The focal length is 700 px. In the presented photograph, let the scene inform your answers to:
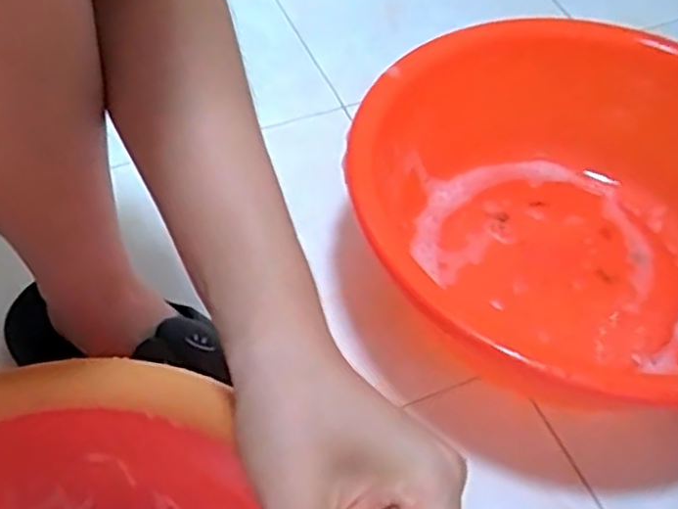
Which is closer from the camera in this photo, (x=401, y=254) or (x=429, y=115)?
(x=401, y=254)

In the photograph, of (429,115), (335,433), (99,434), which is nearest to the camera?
(335,433)

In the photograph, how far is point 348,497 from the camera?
239 millimetres

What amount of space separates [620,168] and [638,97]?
0.215 ft

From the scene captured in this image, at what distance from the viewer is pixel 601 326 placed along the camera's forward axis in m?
0.535

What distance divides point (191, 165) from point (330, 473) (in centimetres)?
13.7

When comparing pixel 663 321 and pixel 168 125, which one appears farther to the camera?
pixel 663 321

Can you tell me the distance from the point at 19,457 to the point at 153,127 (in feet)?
0.631

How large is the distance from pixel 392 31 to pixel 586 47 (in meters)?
0.223

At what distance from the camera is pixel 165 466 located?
1.170 ft

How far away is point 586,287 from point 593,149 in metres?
0.133

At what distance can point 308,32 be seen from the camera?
2.521 ft

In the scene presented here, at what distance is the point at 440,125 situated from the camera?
2.246 ft

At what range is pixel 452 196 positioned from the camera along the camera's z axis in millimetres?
624

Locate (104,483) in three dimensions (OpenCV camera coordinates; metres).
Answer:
(-0.127, 0.123, 0.377)

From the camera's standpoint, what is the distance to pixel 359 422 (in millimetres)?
241

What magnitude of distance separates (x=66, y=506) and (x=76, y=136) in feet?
0.683

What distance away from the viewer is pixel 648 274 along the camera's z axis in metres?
0.572

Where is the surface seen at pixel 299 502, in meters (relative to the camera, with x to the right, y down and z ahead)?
(-0.013, 0.083, 0.236)

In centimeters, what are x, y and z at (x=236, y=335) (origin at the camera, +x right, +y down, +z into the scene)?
(-3.9, 3.0, 26.2)

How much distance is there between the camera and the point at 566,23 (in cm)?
58.7

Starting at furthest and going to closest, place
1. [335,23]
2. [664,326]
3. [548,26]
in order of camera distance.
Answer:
[335,23] > [548,26] > [664,326]

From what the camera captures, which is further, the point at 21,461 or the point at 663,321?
the point at 663,321
